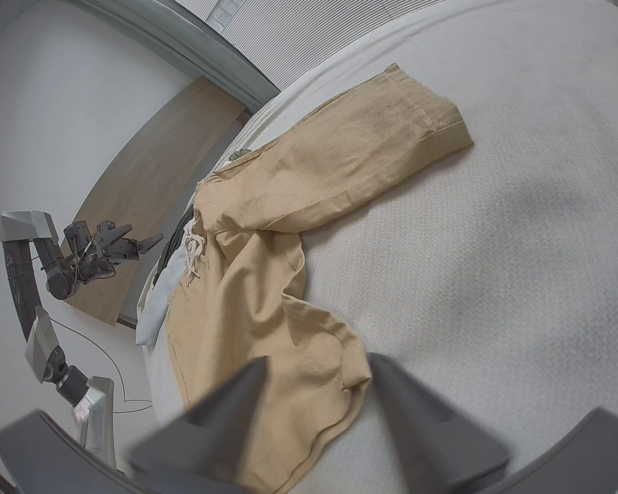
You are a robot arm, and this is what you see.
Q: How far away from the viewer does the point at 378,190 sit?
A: 12.2 centimetres.
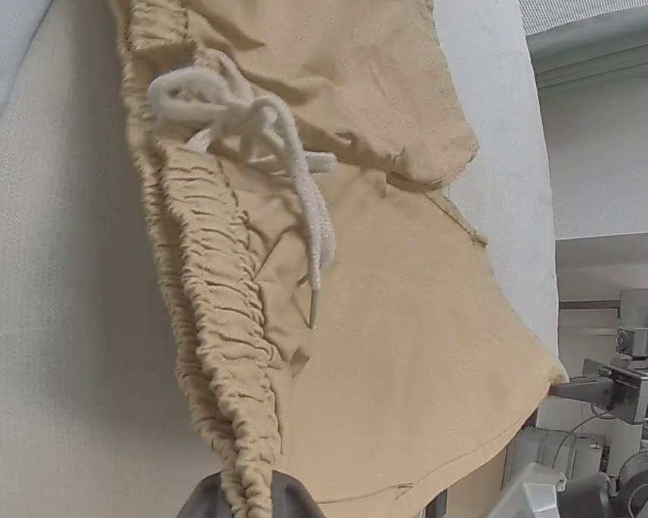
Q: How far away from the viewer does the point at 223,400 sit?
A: 8.9 centimetres.
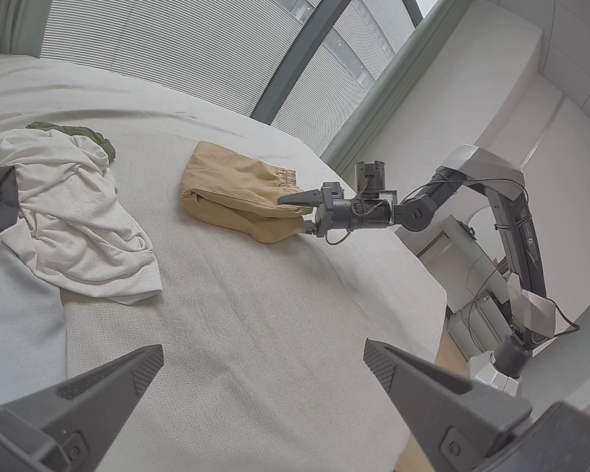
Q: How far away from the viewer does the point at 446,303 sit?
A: 88.7 centimetres.
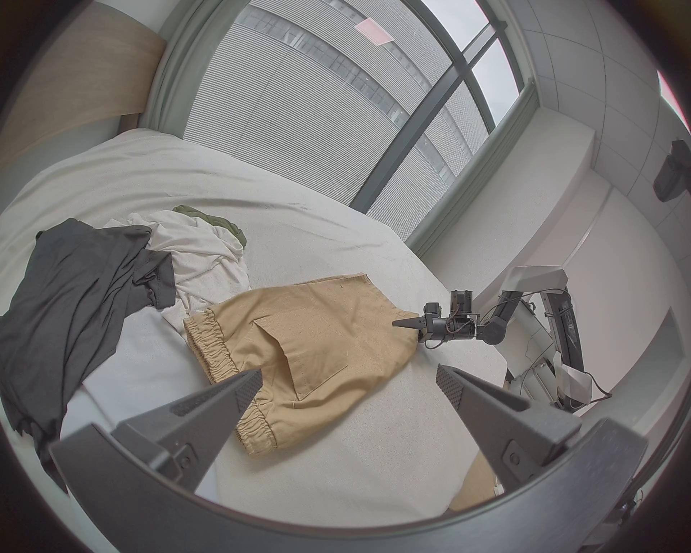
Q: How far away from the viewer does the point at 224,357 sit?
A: 15.9 centimetres.
